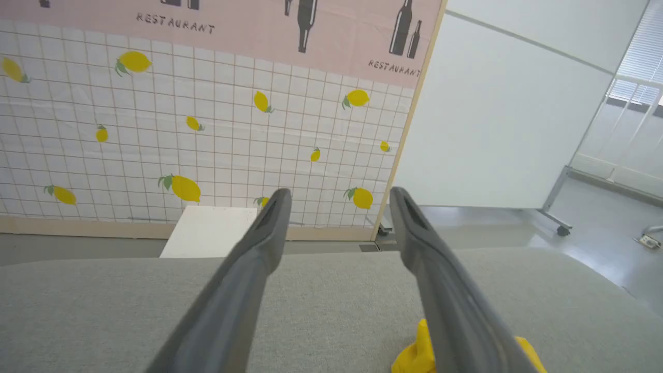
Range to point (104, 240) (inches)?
31 in
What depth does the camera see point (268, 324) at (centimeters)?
28 cm
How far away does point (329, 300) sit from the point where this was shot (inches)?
13 in
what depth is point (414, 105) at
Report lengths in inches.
32 in
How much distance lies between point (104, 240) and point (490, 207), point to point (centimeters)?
173 cm
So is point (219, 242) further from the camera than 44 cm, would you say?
yes
